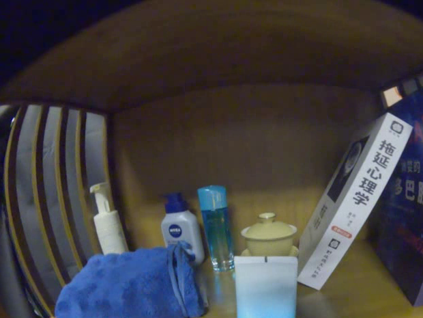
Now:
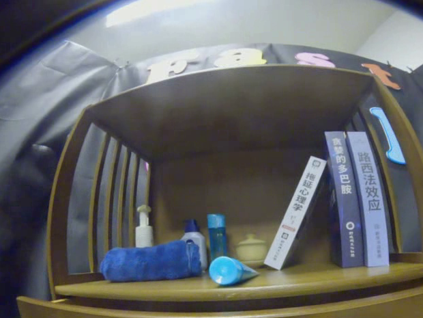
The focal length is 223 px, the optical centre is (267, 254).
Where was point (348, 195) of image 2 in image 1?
out of view
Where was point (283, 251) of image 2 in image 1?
[328, 266]
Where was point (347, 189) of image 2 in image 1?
out of view
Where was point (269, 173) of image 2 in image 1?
[290, 115]
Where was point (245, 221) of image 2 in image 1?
[254, 186]
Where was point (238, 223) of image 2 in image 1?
[243, 190]
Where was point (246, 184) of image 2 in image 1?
[255, 132]
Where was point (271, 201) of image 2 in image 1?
[294, 158]
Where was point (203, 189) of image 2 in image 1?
[188, 140]
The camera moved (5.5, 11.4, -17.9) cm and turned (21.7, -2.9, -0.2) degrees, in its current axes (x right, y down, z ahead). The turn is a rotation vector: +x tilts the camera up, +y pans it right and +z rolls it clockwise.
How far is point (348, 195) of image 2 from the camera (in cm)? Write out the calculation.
Same point in image 1: out of view, so can't triangulate
Depth ≈ 32.8 cm
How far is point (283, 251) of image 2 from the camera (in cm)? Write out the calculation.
Same point in image 1: (328, 266)
Lens distortion: small
With the camera's turn undone = (328, 266) rotated by (-21.7, 2.9, 0.2) degrees = (347, 358)
Parallax in y = 358 - 251 = 107 px
Pixels from centre = 358 - 254 = 104 px
Depth = (focal length * move down - pixels from centre * move ahead) / parallax = (223 * 11.4 - 104 * (-17.9)) / 107 = (2542.2 - (-1861.6)) / 107 = 4403.8 / 107 = 41.2 cm
